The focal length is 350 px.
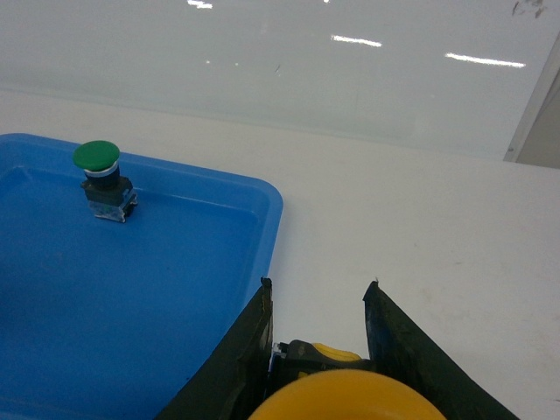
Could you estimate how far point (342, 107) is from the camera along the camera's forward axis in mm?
503

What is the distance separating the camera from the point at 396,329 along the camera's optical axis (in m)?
0.079

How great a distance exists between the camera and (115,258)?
317 millimetres

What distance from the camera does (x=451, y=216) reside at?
0.419 meters

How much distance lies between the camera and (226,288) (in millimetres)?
311

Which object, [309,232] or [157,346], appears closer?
[157,346]

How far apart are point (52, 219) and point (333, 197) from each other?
294mm

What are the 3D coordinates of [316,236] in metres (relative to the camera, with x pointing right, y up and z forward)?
(0.030, -0.018, 0.368)

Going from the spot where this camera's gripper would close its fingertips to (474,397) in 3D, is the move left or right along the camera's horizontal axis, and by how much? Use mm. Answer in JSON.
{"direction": "right", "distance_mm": 24}

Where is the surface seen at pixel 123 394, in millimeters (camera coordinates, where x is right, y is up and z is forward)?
(-115, -122, 244)

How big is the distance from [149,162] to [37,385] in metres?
0.216

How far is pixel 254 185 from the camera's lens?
0.362 metres

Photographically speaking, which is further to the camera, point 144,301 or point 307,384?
point 144,301

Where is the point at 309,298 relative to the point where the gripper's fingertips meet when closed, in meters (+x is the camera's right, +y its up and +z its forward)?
(0.010, -0.049, 0.215)

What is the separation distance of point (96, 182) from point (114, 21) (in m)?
0.276

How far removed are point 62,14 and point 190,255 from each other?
1.261 feet

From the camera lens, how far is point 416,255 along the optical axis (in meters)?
0.371

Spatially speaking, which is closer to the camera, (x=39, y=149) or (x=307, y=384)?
(x=307, y=384)

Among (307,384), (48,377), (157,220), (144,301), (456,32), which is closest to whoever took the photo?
(307,384)

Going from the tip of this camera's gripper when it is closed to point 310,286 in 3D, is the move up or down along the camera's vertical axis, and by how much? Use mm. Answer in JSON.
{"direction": "down", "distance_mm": 39}

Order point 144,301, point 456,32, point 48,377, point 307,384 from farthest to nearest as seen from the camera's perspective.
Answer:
point 456,32 → point 144,301 → point 48,377 → point 307,384

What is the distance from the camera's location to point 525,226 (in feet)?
1.390

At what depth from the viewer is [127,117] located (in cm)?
47.4

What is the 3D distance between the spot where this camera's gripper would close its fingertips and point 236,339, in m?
0.033

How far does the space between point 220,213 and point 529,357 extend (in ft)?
1.034

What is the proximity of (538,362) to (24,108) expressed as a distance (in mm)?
649

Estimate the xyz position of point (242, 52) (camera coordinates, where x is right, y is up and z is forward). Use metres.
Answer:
(-0.061, 0.224, 0.469)
